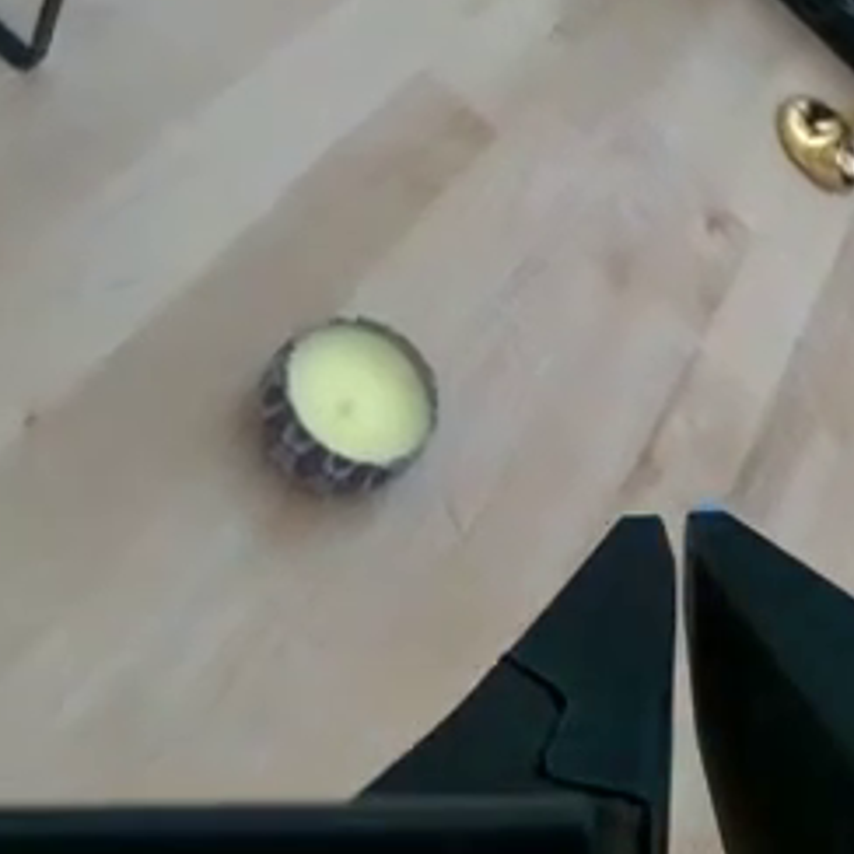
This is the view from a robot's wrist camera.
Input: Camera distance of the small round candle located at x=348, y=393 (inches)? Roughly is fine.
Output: That's 16 in.
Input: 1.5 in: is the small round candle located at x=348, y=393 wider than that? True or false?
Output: true
